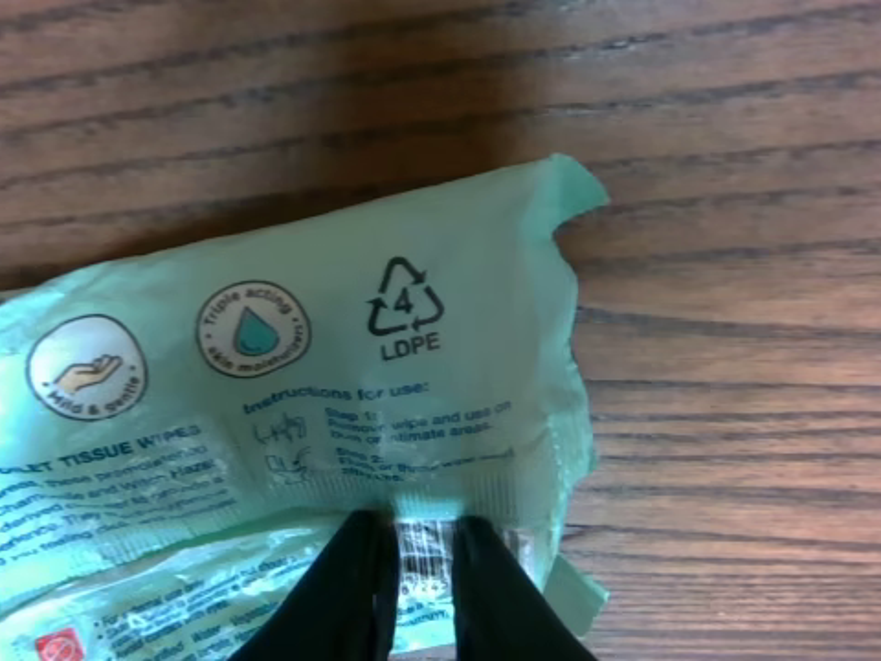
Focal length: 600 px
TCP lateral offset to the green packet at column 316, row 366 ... 0.012 meters left
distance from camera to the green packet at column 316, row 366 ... 0.074 meters
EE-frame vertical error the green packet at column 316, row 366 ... 0.036 meters up
